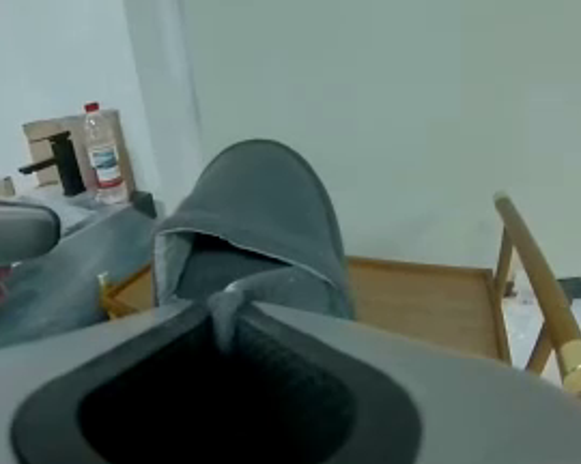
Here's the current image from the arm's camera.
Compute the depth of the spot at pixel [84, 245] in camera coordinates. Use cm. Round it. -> 56
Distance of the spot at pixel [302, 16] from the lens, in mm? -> 592
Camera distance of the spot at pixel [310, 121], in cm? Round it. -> 71
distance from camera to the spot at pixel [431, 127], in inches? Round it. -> 25
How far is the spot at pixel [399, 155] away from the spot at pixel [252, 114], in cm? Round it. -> 35
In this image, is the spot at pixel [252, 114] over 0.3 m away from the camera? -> yes
